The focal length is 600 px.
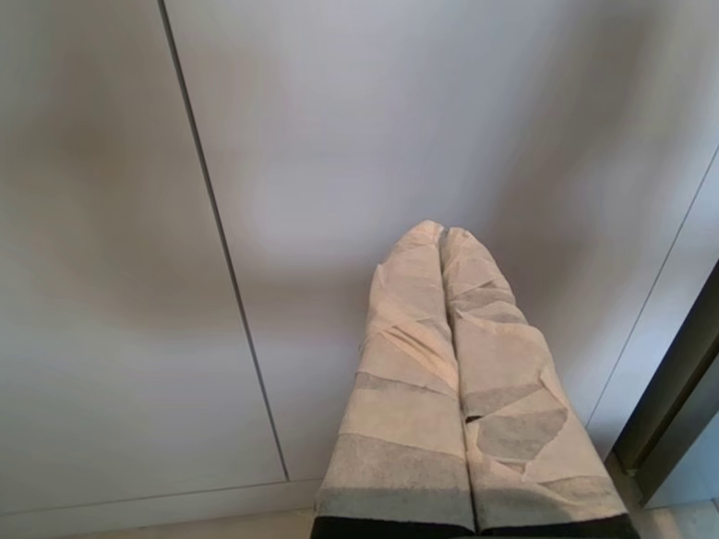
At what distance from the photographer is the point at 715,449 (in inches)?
33.14

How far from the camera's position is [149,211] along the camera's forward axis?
0.519 metres

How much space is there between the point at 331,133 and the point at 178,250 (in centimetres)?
18.2

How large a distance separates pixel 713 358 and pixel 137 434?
0.748 metres

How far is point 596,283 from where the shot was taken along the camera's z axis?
667 millimetres

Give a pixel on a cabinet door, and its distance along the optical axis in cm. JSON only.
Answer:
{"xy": [442, 80], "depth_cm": 46.3}

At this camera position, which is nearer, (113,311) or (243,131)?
(243,131)

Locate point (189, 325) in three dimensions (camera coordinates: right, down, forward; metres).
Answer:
(-0.175, 0.057, 0.630)

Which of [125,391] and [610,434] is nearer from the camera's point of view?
[125,391]

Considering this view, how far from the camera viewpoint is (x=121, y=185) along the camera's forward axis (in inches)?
19.53

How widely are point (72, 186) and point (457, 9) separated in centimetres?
32.4

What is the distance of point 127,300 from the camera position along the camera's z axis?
592mm

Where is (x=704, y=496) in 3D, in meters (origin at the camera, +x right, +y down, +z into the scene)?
(0.575, 0.378, 0.981)

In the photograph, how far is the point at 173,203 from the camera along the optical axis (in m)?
0.516

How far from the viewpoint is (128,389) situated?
698 millimetres

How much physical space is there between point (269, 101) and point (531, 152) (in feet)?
0.740

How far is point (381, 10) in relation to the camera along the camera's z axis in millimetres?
419

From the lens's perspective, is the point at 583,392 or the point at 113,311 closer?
the point at 113,311
